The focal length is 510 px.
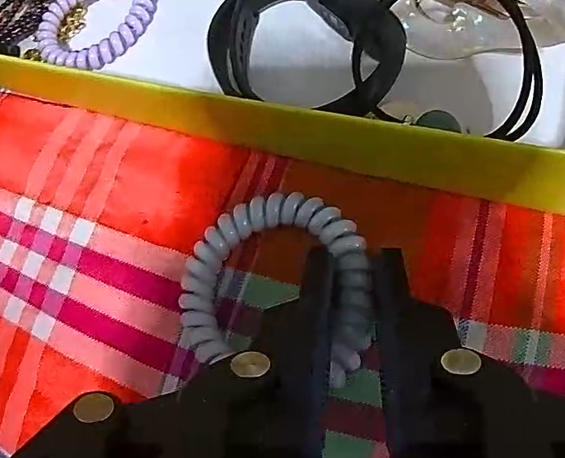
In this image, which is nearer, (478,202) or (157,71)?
(478,202)

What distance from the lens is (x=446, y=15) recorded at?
0.458 ft

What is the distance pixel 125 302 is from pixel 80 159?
5.9 centimetres

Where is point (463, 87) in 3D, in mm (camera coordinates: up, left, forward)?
(43, -55, 143)

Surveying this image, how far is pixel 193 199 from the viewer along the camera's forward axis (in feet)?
0.504

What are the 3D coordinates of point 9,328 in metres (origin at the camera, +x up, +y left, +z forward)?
(-0.037, 0.093, 0.154)

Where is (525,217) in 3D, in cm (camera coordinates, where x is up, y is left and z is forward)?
(0.1, -6.4, 12.5)

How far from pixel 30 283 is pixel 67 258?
0.018 meters

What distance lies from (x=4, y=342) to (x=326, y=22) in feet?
0.516

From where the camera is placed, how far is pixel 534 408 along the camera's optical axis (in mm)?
65

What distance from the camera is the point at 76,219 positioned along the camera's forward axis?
163 millimetres

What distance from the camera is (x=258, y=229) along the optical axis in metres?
0.140

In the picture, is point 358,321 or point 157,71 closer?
point 358,321

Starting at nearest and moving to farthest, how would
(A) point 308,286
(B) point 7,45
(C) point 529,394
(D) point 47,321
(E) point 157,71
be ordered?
1. (C) point 529,394
2. (A) point 308,286
3. (D) point 47,321
4. (E) point 157,71
5. (B) point 7,45

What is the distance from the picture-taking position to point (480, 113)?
0.139 meters

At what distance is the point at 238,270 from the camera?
0.141 meters

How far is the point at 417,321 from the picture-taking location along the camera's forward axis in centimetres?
9.1

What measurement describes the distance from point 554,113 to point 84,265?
15.4 centimetres

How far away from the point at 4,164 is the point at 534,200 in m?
0.189

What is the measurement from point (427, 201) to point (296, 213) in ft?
0.117

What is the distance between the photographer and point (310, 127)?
0.407 feet

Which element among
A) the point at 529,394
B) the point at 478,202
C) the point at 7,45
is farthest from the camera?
the point at 7,45

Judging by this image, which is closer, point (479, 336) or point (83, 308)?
point (479, 336)
